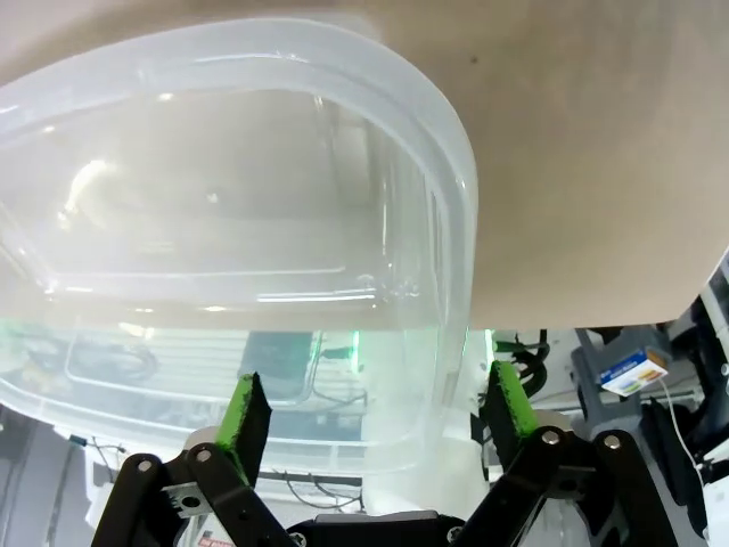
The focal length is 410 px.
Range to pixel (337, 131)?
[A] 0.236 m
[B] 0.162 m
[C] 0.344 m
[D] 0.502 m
B
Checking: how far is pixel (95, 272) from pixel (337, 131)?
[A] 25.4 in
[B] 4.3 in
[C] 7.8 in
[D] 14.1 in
C
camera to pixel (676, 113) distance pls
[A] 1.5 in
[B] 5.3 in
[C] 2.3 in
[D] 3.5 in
B
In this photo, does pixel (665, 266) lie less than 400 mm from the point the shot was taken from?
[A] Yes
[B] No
A
